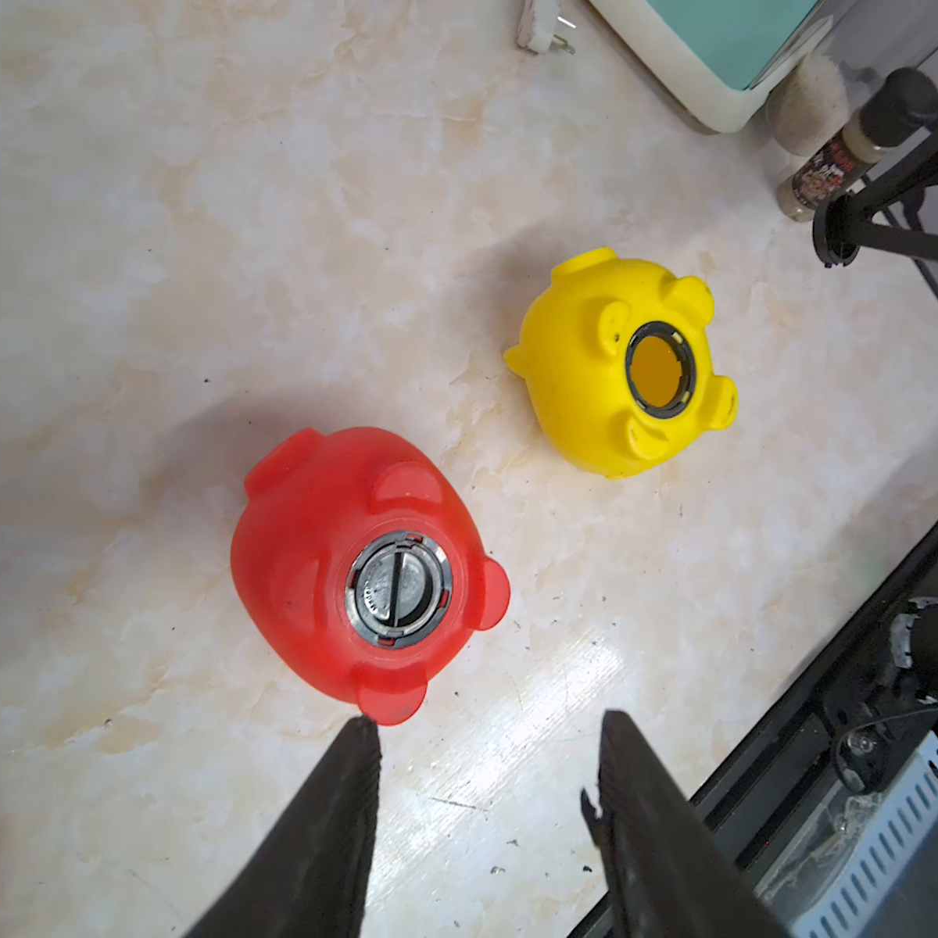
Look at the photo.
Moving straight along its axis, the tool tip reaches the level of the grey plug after 4.1 inches.
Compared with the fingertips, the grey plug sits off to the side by 1.4 inches to the left.
